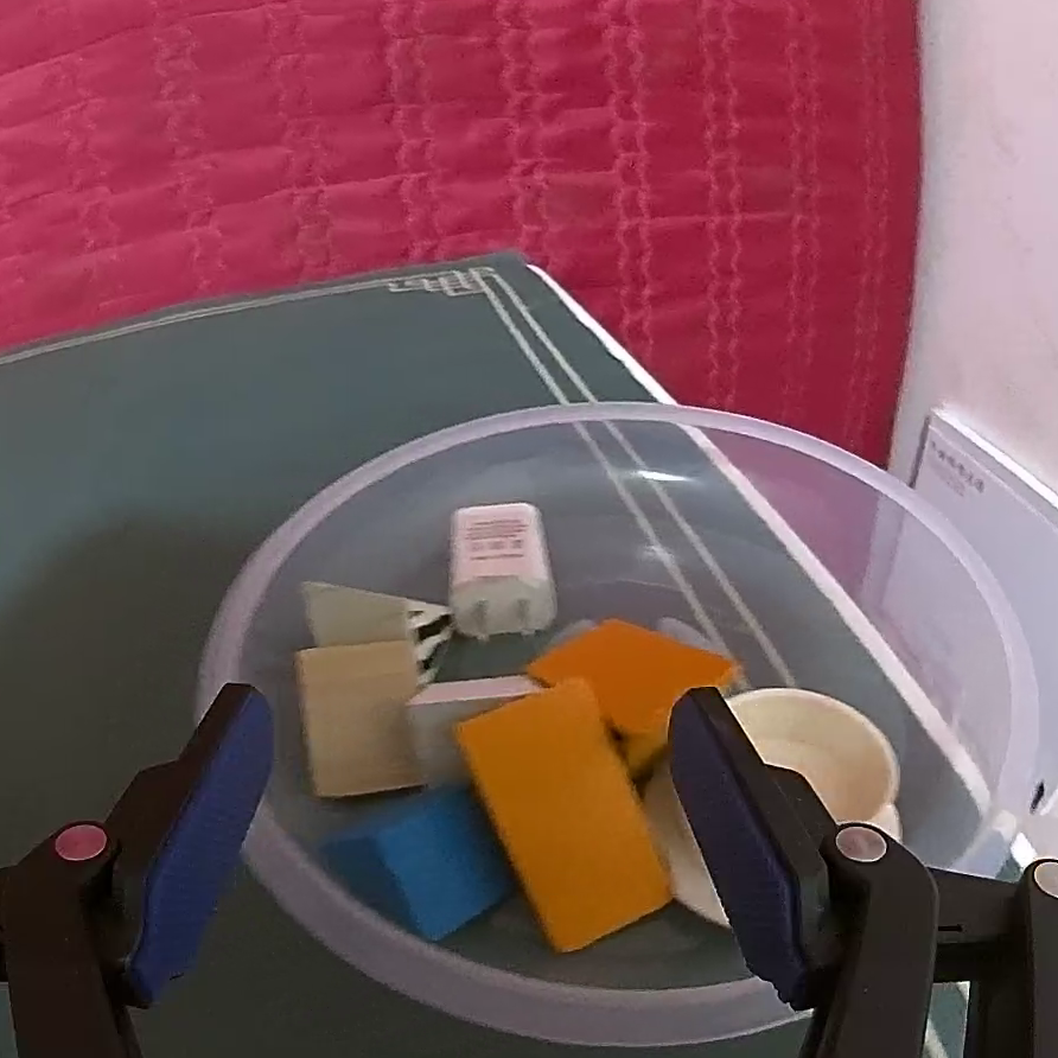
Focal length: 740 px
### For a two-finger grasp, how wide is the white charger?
2.9 cm or so.

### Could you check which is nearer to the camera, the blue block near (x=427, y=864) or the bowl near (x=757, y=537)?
The blue block.

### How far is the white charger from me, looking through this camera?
I'd estimate 21.7 cm.

